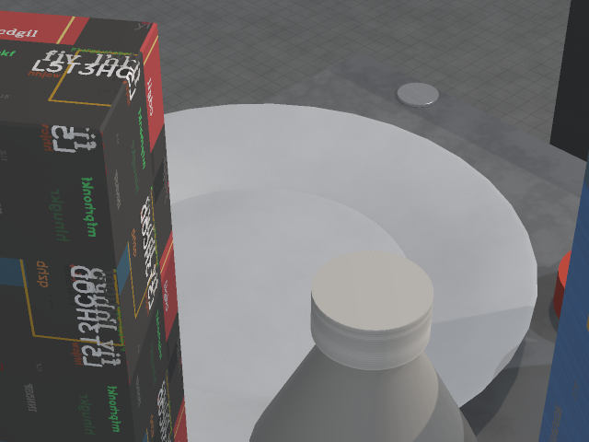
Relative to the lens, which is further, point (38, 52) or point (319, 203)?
point (319, 203)

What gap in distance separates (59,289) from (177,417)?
0.110 m

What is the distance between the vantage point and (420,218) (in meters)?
0.635

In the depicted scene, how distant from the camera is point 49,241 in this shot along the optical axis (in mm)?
343

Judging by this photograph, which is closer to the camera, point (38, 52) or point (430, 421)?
point (430, 421)

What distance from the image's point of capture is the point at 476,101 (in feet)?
7.529

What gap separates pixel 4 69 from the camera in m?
0.342

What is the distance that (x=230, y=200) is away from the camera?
0.656m

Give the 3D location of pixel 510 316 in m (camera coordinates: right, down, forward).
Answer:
(0.096, 0.043, 0.561)

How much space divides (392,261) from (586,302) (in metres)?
0.129

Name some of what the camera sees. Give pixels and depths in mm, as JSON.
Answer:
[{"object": "coin", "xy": [418, 95], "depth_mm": 742}]

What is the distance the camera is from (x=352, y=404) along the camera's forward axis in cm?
31.1

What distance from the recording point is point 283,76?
2364 mm

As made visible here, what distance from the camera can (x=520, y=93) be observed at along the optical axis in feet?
7.604

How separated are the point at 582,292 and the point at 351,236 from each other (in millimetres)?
219

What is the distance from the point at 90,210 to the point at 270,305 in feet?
0.862

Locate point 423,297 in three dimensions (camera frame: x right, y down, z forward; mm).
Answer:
(31, 19, 305)

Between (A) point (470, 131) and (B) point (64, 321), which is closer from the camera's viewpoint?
(B) point (64, 321)
